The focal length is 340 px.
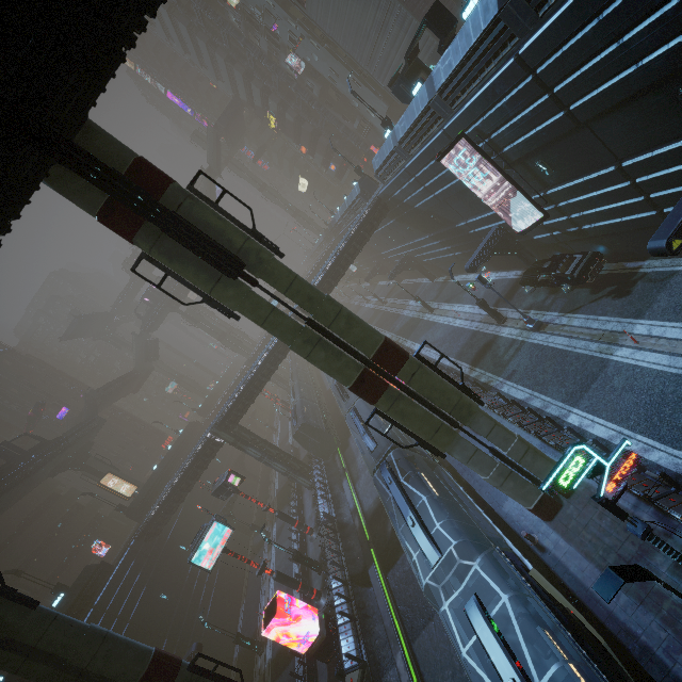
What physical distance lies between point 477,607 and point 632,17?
17.0 meters

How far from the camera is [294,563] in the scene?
2786 cm

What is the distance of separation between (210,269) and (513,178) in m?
16.1

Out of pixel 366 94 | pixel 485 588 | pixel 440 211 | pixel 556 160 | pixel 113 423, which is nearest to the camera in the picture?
pixel 485 588

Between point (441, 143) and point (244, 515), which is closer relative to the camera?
point (441, 143)

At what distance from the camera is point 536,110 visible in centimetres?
1384

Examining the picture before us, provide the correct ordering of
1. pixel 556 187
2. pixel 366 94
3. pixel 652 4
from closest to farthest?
pixel 652 4, pixel 556 187, pixel 366 94

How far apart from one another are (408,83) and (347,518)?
3130 cm

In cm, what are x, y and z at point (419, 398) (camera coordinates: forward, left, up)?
(1251, -287, -209)

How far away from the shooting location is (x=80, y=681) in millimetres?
11539

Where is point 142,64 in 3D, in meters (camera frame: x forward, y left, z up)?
(72.31, 42.14, 58.64)

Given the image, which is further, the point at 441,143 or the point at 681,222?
the point at 441,143

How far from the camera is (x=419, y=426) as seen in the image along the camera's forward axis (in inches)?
478

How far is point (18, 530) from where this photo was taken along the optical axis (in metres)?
38.3

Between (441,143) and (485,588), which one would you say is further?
(441,143)

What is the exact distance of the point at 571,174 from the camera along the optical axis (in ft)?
51.8

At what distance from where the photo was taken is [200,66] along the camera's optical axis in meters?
55.5

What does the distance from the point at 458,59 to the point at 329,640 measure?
2971 centimetres

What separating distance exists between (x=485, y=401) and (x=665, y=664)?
480 inches

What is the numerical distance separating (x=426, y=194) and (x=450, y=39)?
8.97 metres

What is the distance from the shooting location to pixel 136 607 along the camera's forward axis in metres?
27.0

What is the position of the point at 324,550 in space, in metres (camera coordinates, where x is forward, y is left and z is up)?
(26.44, 1.28, -16.23)

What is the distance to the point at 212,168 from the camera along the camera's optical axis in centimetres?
6019
